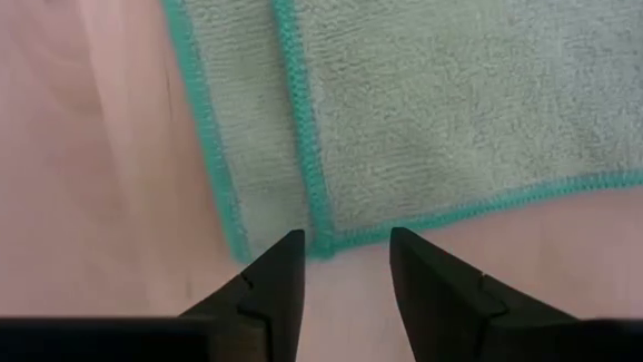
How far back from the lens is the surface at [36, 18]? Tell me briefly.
4.0 inches from the camera.
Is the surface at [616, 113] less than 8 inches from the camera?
yep
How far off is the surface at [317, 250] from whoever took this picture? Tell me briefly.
The depth is 4.9 inches.
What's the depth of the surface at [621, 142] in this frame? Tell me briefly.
About 5.1 inches.
